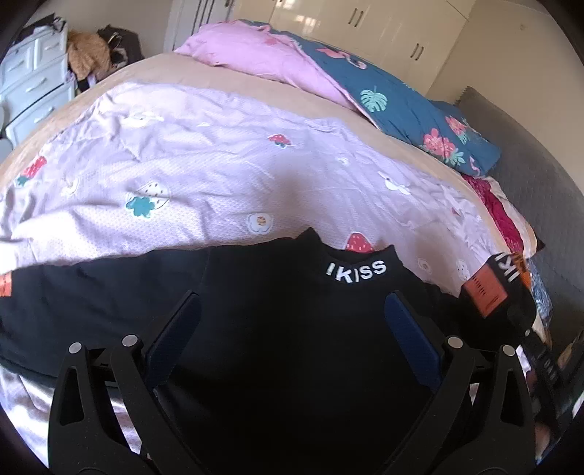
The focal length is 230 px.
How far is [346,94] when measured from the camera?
790 mm

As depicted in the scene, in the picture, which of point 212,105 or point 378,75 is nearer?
point 212,105

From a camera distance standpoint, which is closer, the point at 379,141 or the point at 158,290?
the point at 158,290

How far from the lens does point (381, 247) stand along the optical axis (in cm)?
34.6

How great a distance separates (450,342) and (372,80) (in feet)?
3.322

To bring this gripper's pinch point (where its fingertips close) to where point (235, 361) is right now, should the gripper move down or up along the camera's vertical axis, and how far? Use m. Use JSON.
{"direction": "down", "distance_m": 0.078}

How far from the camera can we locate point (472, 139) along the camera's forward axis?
86.1 centimetres

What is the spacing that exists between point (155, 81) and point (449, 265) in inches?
38.06

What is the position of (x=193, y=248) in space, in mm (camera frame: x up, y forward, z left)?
(-17, 236, 111)

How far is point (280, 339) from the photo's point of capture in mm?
199

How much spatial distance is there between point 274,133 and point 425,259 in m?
0.394

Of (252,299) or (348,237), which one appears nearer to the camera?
(252,299)

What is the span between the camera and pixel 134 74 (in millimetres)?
514

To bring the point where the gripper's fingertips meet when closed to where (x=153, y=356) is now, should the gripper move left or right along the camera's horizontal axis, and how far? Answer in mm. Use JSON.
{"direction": "left", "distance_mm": 50}

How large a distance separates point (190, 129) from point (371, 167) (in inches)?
15.79

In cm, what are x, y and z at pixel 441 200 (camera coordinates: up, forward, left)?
(9.4, 54.5, -43.5)

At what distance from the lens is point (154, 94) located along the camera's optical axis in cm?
35.4

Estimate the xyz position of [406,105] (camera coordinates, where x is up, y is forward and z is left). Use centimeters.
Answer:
(53.6, 74.8, -48.0)

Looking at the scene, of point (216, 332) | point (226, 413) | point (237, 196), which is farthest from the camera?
point (237, 196)

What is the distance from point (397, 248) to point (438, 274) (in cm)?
10.7

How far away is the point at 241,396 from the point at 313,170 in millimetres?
369

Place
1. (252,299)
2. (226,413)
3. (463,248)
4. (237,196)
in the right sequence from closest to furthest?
(226,413) < (252,299) < (237,196) < (463,248)

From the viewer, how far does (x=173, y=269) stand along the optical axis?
7.96 inches

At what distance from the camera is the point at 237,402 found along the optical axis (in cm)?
14.7

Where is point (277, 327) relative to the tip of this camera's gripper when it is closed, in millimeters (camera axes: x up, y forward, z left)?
(-58, 75, 14)

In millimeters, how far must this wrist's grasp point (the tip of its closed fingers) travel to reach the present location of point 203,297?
112

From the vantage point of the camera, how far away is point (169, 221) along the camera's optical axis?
9.32 inches
